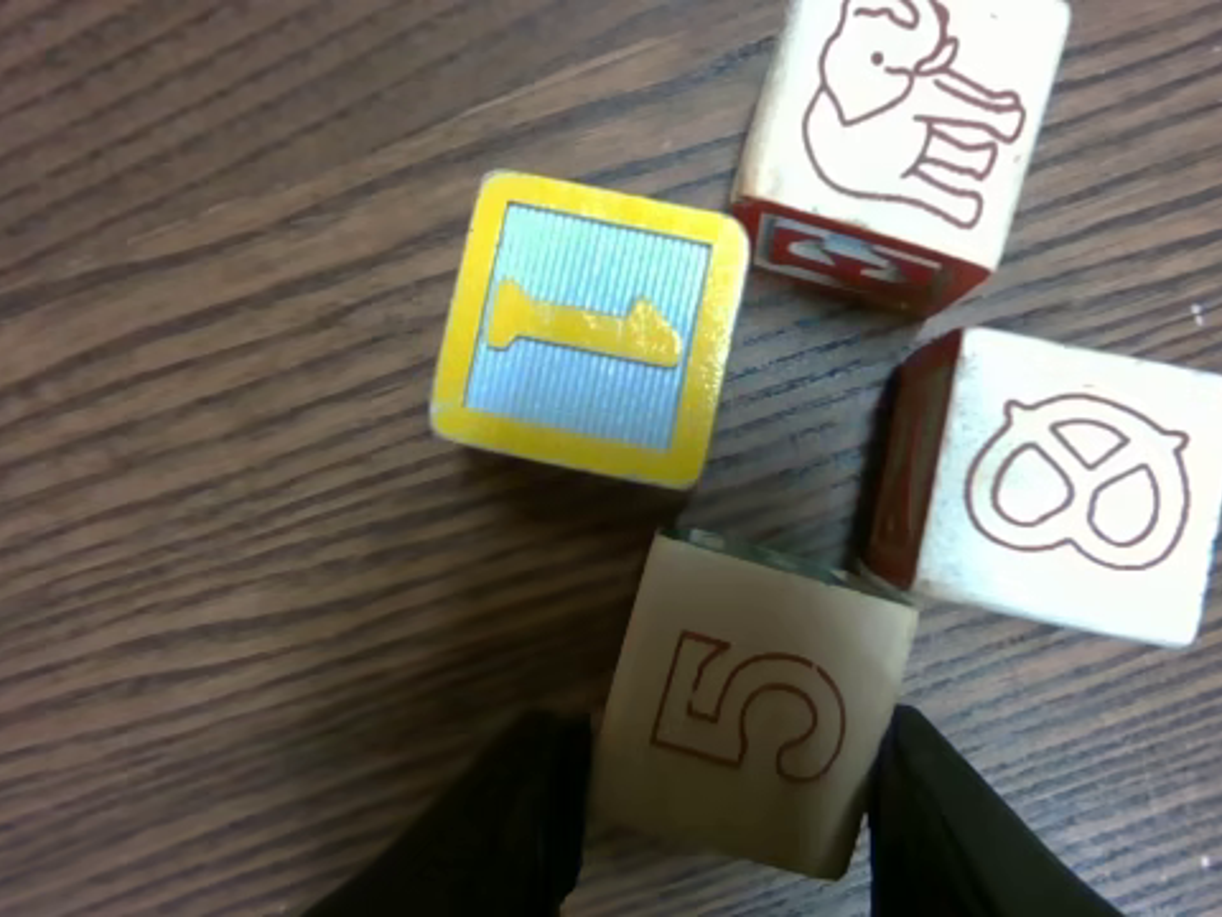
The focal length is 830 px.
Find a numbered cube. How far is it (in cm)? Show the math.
Position in the image: (762, 661)
Edge pixels: (710, 846), (790, 562)
Apparent size = √((790 − 710)² + (846 − 562)²) = 295 px
Actual size ≈ 3.0 cm
Depth = focal length × actual size / apparent size = 830 × 3.0 / 295 = 8.4 cm
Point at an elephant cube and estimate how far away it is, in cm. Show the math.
Position in the image: (892, 138)
Edge pixels: (765, 92), (1026, 169)
Apparent size = √((1026 − 765)² + (169 − 92)²) = 272 px
Actual size ≈ 2.9 cm
Depth = focal length × actual size / apparent size = 830 × 2.9 / 272 = 8.8 cm
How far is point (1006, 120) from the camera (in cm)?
8.7
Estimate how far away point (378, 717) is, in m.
0.116
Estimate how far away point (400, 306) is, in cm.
11.8
